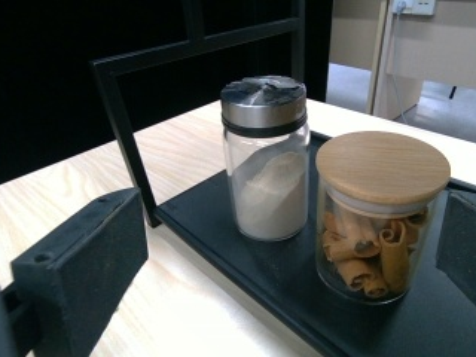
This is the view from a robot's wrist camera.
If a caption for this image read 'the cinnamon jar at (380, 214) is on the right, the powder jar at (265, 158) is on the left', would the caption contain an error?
no
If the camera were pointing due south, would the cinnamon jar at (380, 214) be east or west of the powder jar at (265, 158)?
west
